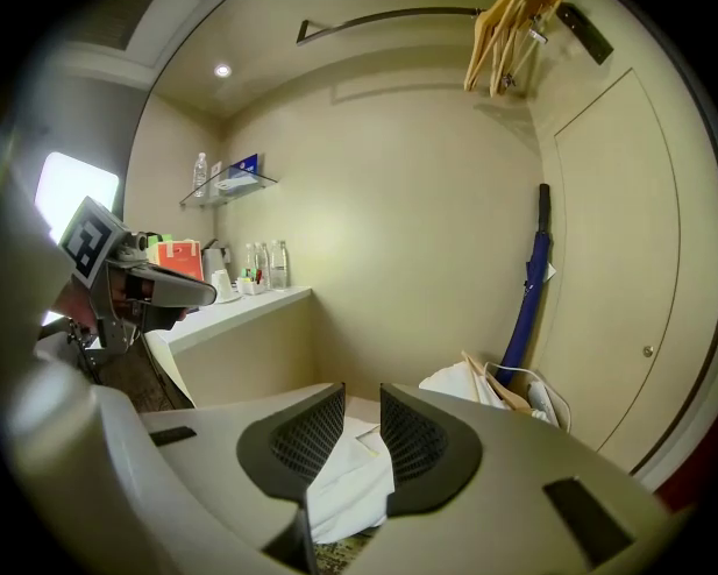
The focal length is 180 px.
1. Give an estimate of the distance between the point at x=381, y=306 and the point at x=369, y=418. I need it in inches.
about 19.6in
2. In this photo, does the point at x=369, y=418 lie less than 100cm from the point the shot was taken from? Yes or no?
yes
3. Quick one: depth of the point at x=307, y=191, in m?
about 0.674m
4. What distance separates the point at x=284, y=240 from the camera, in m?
about 0.755m
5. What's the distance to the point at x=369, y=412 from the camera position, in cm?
about 69.5cm
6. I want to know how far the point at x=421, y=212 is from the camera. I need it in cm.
about 55.0cm
